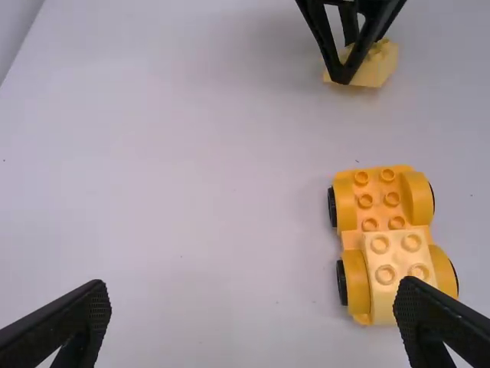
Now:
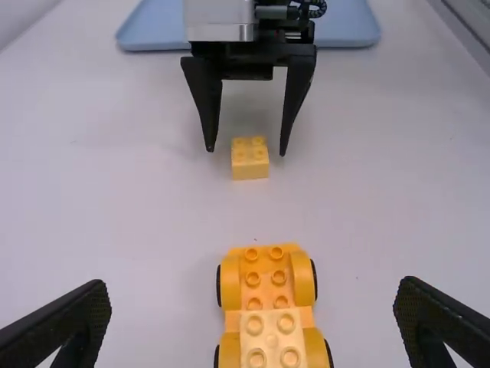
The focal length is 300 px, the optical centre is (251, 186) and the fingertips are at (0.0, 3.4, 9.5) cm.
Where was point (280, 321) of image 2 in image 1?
[406, 241]
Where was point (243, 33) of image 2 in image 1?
out of view
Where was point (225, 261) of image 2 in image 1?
[337, 185]
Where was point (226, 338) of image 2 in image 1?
[348, 255]
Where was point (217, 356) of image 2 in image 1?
[343, 270]
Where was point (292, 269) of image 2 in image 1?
[409, 191]
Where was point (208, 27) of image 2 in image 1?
out of view
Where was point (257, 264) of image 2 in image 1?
[369, 187]
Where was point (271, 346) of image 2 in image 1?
[399, 262]
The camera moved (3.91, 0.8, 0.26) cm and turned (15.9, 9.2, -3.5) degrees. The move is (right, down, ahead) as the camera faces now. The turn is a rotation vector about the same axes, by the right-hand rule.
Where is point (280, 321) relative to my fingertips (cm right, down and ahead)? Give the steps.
In image 1: (406, 241)
Lens distortion: small
With the camera's turn undone = (406, 241) rotated by (-15.9, -9.2, 3.5) degrees = (354, 336)
Disparity in x = 354 − 280 = 74 px
Pixels from centre = 354 − 251 = 103 px
Depth = (focal length × move right − pixels from centre × move ahead) ÷ disparity = (300 × 3.91 − 103 × 0.26) ÷ 74 = (1173 − 26.78) ÷ 74 = 1146.22 ÷ 74 = 15.5 cm
Right of the camera = (x − centre x) × depth ÷ focal length = (280 − 251) × 15.5 ÷ 300 = 1.5 cm
Down from the camera = (y − centre y) × depth ÷ focal length = (321 − 186) × 15.5 ÷ 300 = 7.0 cm
From the fingertips = (right, down, depth) − fingertips = (1.5, 7.0, 15.5) − (0.0, 3.4, 9.5) = (1.5, 3.6, 6.0) cm
Between the fingers? no
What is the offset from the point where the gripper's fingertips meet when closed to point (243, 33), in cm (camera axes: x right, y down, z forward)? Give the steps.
In image 1: out of view, so can't triangulate
Estimated depth ≈ 17.8 cm
Right of the camera = (x − centre x) × depth ÷ focal length = (243 − 251) × 17.8 ÷ 300 = -0.5 cm
Down from the camera = (y − centre y) × depth ÷ focal length = (33 − 186) × 17.8 ÷ 300 = -9.1 cm
From the fingertips = (right, down, depth) − fingertips = (-0.5, -9.1, 17.8) − (0.0, 3.4, 9.5) = (-0.5, -12.5, 8.3) cm
Between the fingers? no
